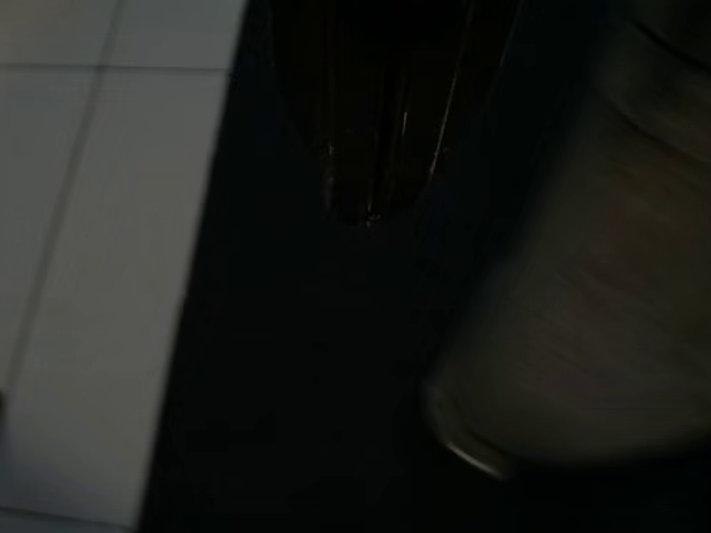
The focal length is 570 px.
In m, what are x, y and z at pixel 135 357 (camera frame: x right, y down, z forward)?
(-0.242, 0.100, 0.605)

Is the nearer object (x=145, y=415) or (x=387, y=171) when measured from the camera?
(x=387, y=171)

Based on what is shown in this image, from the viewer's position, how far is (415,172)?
0.087 m

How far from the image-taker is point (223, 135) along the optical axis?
713 millimetres

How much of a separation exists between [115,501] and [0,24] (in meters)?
0.690

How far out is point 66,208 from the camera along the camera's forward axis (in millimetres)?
686

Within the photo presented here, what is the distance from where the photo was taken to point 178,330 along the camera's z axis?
2.014ft

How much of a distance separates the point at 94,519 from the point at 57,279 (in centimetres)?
27.8

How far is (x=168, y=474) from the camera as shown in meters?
0.568

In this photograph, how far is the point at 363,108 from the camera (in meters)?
0.076

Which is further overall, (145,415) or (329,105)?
(145,415)

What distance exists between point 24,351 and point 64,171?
23.7 centimetres

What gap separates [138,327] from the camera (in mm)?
614

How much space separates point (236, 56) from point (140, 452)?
0.515 metres

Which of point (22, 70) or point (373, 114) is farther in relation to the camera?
point (22, 70)

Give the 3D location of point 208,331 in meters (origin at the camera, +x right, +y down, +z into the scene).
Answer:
(-0.163, 0.072, 0.613)

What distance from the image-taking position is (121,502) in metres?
0.557

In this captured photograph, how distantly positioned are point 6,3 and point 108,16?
0.170 meters

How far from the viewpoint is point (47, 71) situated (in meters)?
0.762

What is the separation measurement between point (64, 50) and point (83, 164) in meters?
0.188

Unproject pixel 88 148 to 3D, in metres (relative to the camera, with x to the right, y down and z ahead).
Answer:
(-0.346, -0.153, 0.713)
